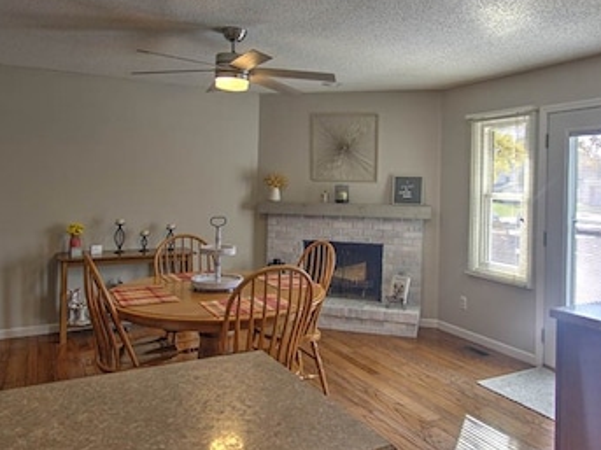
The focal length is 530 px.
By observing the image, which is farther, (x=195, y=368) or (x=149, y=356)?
(x=149, y=356)

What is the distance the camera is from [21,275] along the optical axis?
461cm

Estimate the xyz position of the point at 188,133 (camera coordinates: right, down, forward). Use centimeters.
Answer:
(-109, -90, 514)

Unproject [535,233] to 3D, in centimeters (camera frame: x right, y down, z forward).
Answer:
(182, 6, 402)

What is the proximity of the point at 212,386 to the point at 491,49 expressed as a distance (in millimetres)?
3074

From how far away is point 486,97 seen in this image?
4.40m

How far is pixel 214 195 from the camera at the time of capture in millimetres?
5292

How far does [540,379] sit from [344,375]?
137 centimetres

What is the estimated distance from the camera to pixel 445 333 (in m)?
4.84

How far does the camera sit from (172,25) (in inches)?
123

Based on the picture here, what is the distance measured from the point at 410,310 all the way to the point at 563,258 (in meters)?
1.47

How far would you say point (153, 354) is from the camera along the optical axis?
9.77ft

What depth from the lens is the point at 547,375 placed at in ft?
12.4

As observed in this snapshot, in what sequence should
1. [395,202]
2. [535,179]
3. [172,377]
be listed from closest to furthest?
1. [172,377]
2. [535,179]
3. [395,202]

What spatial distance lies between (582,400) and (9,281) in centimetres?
432

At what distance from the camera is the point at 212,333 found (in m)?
2.64

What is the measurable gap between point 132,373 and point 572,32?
9.97 ft

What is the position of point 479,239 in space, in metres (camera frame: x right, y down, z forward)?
(1.57, 0.11, 4.57)

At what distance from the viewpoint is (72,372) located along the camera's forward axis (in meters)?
3.83

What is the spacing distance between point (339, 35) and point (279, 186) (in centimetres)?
223

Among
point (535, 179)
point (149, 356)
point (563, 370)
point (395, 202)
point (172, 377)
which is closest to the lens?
point (172, 377)

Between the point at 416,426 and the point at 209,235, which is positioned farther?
the point at 209,235

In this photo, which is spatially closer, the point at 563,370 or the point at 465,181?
the point at 563,370
